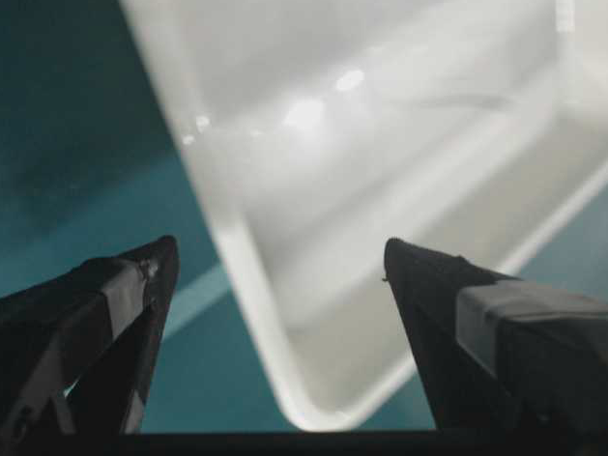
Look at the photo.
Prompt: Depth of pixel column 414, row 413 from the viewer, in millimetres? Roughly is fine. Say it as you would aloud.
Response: three hundred ten millimetres

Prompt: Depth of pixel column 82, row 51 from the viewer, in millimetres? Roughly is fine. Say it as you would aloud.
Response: one hundred sixty-seven millimetres

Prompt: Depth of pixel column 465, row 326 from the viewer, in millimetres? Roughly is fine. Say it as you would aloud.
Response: one hundred nine millimetres

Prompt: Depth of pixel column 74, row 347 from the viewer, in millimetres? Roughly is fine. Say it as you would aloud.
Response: ninety-three millimetres

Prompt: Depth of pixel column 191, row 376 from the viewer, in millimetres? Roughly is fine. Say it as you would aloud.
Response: two hundred twenty-one millimetres

